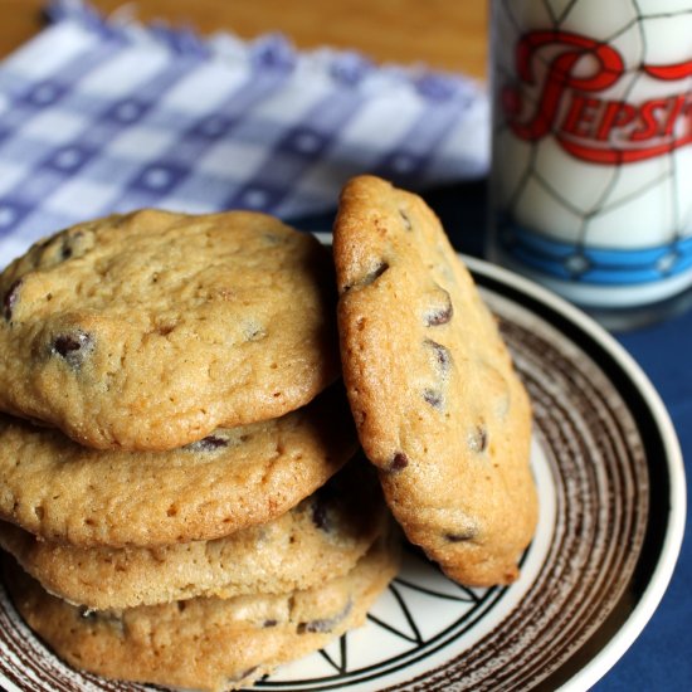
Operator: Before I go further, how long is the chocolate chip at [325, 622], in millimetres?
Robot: about 10 millimetres
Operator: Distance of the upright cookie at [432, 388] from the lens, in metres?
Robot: about 0.252 metres
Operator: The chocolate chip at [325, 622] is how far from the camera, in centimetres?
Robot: about 26.9 centimetres
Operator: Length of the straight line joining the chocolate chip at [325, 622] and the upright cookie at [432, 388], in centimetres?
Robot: about 4.9 centimetres
